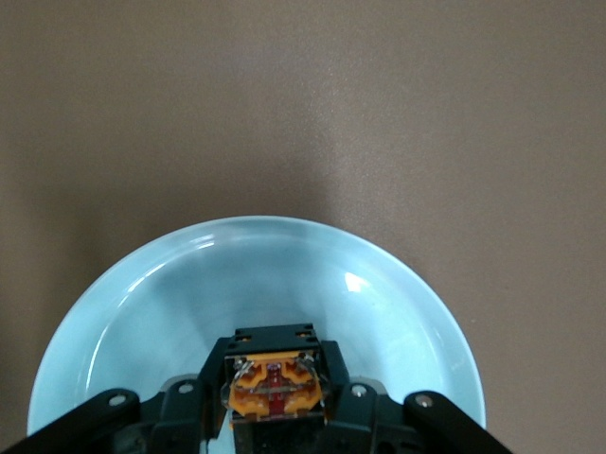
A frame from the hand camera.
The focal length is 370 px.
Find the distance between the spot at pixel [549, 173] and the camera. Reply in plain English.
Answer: 162 mm.
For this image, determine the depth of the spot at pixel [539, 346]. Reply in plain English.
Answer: 169 mm from the camera.
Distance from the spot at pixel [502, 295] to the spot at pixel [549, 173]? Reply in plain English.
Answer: roughly 58 mm
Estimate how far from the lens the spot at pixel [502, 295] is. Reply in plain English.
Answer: Maybe 166 mm.
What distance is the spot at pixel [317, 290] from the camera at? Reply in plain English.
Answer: Estimated at 155 mm.
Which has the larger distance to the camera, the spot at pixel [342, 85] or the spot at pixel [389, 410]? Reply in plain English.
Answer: The spot at pixel [342, 85] is the more distant one.
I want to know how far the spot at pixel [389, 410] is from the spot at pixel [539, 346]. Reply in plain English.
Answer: 100 mm
